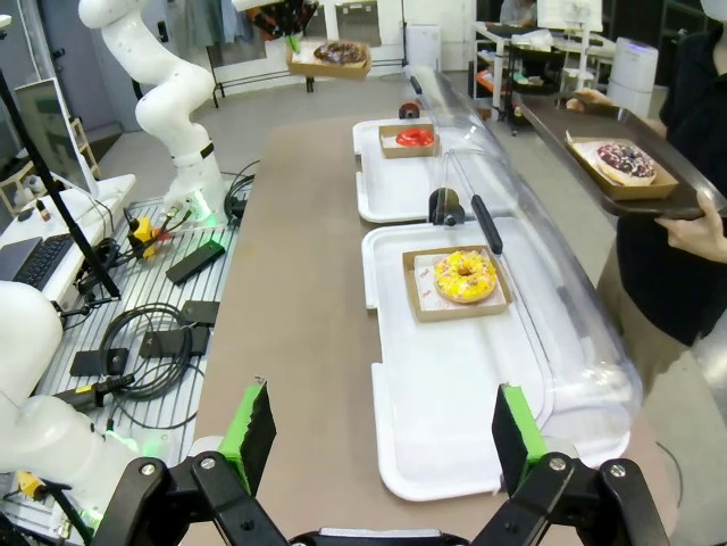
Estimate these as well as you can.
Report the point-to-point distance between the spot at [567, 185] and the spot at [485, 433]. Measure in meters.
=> Estimated: 2.42 m.
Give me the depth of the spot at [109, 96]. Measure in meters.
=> The spot at [109, 96] sits about 3.48 m away.
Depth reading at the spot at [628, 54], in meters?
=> Estimated at 2.35 m.
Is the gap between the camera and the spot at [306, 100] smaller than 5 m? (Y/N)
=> Y.
